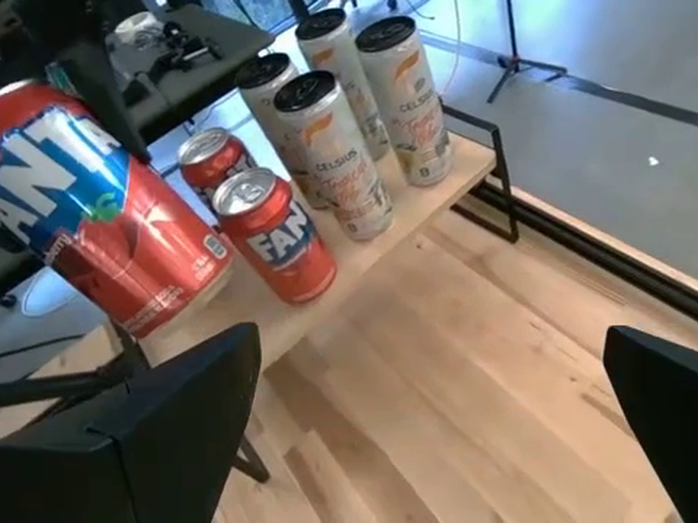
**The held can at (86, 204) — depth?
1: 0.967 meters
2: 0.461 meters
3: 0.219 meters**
3

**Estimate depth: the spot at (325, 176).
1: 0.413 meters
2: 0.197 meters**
1

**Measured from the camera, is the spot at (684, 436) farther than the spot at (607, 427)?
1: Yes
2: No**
2

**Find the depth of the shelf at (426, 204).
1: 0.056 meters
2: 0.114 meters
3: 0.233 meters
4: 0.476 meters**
4

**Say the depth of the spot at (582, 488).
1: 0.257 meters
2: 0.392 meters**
2

